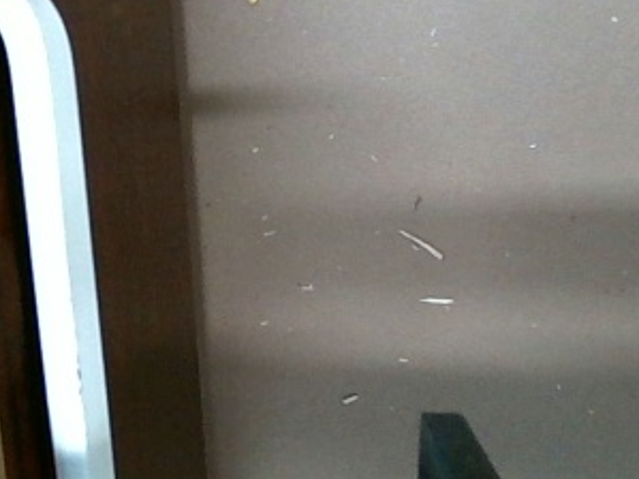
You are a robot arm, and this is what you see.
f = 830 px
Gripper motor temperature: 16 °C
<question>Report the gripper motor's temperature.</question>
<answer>16 °C</answer>
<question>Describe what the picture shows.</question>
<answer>A flat grey-brown surface is scattered with small pale slivers and specks, with a dark brown strip and a white curved-cornered edge on the left and a dark object at the bottom.</answer>
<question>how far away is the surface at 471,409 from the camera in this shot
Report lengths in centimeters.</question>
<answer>31.0</answer>
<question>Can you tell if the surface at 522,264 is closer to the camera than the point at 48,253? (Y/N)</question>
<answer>N.</answer>
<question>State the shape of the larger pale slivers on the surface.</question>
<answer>They are thin, narrow and nearly straight, like tiny sticks.</answer>
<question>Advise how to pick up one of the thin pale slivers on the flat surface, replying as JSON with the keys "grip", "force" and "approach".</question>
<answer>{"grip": "pinch across the narrow width with the fingertips", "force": "very light", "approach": "straight down, slowly, close to the surface"}</answer>
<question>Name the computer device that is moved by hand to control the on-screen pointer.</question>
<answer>A mouse</answer>
